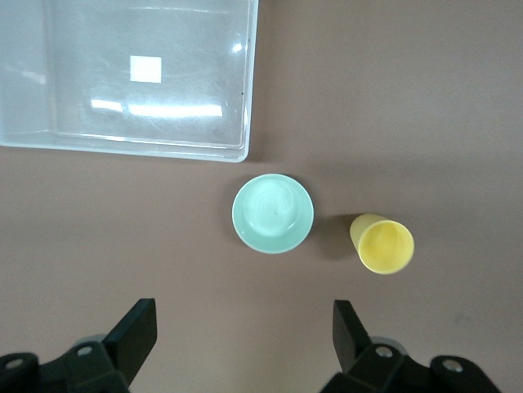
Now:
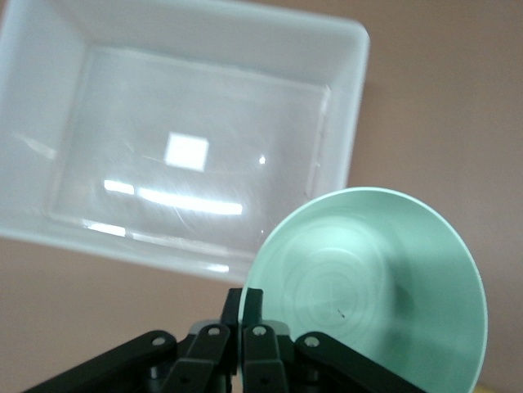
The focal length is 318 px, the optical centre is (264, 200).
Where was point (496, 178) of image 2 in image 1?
[393, 60]
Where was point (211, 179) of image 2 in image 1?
[169, 90]
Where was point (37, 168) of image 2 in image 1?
[36, 98]
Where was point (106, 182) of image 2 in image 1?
[91, 101]
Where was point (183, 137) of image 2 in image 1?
[141, 58]
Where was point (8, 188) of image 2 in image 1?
[21, 116]
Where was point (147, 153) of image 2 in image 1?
[116, 75]
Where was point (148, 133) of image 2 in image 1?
[112, 58]
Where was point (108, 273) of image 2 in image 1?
[109, 169]
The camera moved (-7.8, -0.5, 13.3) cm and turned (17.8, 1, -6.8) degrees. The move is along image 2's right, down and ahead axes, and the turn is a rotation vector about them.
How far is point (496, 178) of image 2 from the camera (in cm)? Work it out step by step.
Match in image 1: (393, 60)
Lens distortion: small
With the camera's turn undone = (393, 60) rotated by (-17.8, -1, 6.8) degrees = (386, 181)
Disparity in x = 386 - 496 = -110 px
Pixels from centre = 386 - 264 = 122 px
Depth = (focal length * move right - pixels from centre * move ahead) / disparity = (318 * (-7.8) - 122 * 13.3) / (-110) = (-2480.4 - 1622.6) / (-110) = -4103 / (-110) = 37.3 cm
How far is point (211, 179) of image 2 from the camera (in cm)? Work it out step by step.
Match in image 1: (169, 90)
Lens distortion: small
With the camera's turn undone = (169, 90) rotated by (-17.8, -1, 6.8) degrees = (176, 182)
Disparity in x = 176 - 211 = -35 px
Pixels from centre = 176 - 264 = -88 px
Depth = (focal length * move right - pixels from centre * move ahead) / disparity = (318 * (-7.8) - (-88) * 13.3) / (-35) = (-2480.4 - (-1170.4)) / (-35) = -1310 / (-35) = 37.4 cm
